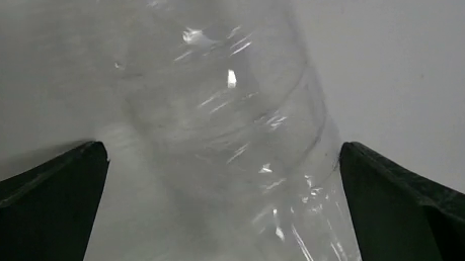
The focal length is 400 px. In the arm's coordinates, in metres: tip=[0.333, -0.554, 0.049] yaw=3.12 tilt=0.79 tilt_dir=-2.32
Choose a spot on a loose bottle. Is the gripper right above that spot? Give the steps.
Loose bottle: pixel (234, 111)
Spot straight below the gripper: (192, 129)
Offset right in the image ≈ 0.021 m
Offset up in the image ≈ 0.004 m
Image right, in the arm's axes = (cos(yaw), sin(yaw)) = (cos(3.12), sin(3.12)) = (-1.000, 0.022)
Image up, in the arm's axes = (-sin(yaw), cos(yaw)) = (-0.022, -1.000)
Move = offset right × image right + offset up × image up = 0.021 × (-1.000, 0.022) + 0.004 × (-0.022, -1.000) = (-0.021, -0.004) m
New position = tip + move = (0.333, -0.554) + (-0.021, -0.004) = (0.312, -0.558) m
Length of the move = √((-0.021)² + (-0.004)²) = 0.021 m
Lined up (within 0.02 m)? 0.021 ≥ 0.02, so no
